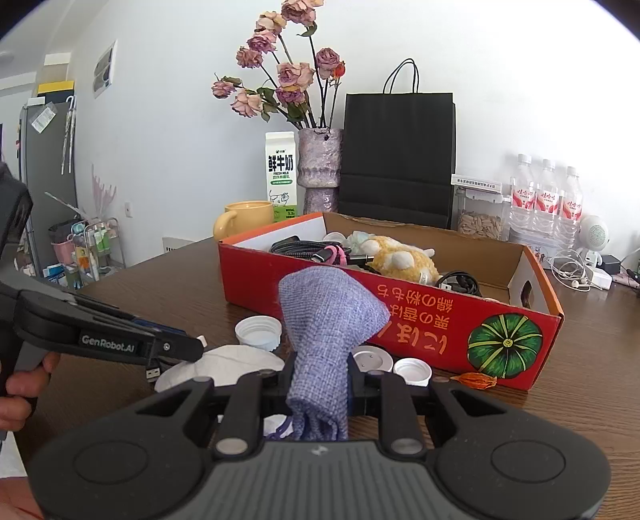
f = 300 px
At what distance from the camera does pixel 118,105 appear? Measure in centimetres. 119
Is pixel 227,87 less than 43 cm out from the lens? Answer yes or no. no
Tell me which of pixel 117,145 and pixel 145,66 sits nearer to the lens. pixel 145,66
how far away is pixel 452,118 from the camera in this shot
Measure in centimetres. 48
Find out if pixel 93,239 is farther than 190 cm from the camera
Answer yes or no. no
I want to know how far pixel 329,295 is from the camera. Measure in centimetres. 14
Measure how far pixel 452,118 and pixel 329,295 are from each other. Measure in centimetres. 54
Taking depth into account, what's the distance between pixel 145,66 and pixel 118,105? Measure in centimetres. 36
